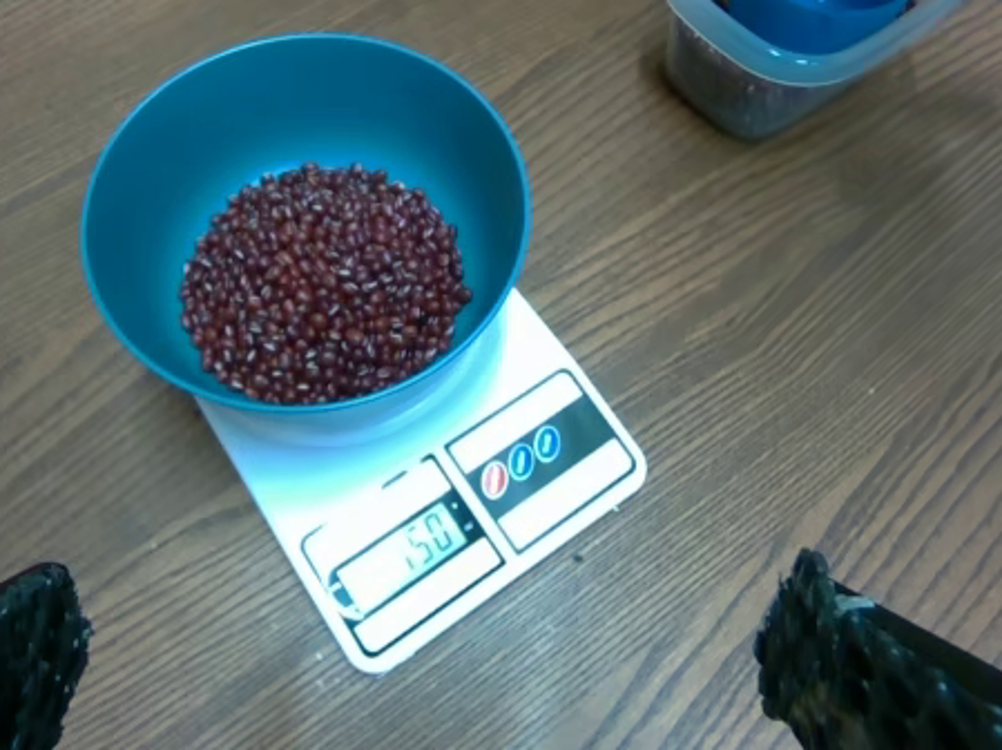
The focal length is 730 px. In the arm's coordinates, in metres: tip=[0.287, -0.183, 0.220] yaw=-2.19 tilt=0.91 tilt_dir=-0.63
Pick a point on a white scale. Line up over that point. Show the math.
White scale: at (418, 505)
Where the gripper would land: (427, 670)
Error right in the picture ≈ -0.005 m
Error up in the picture ≈ 0.064 m
Picture right, in the arm's axes = (cos(yaw), sin(yaw)) = (cos(-2.19), sin(-2.19)) = (-0.580, -0.814)
Picture up, in the arm's axes = (-sin(yaw), cos(yaw)) = (0.814, -0.580)
Move = error right × picture right + error up × picture up = -0.005 × (-0.580, -0.814) + 0.064 × (0.814, -0.580) = (0.055, -0.033) m
Target = tip + move = (0.287, -0.183) + (0.055, -0.033) = (0.342, -0.216) m
Distance to move = √(0.055² + (-0.033)²) = 0.064 m
Lined up to begin with (within 0.02 m)? 0.064 ≥ 0.02, so no
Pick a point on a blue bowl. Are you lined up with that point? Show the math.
Blue bowl: at (324, 99)
Where the gripper would land: (427, 670)
Error right in the picture ≈ -0.049 m
Error up in the picture ≈ 0.231 m
Picture right, in the arm's axes = (cos(yaw), sin(yaw)) = (cos(-2.19), sin(-2.19)) = (-0.580, -0.814)
Picture up, in the arm's axes = (-sin(yaw), cos(yaw)) = (0.814, -0.580)
Move = error right × picture right + error up × picture up = -0.049 × (-0.580, -0.814) + 0.231 × (0.814, -0.580) = (0.216, -0.094) m
Target = tip + move = (0.287, -0.183) + (0.216, -0.094) = (0.503, -0.277) m
Distance to move = √(0.216² + (-0.094)²) = 0.236 m
Lined up (within 0.02 m)? 0.236 ≥ 0.02, so no
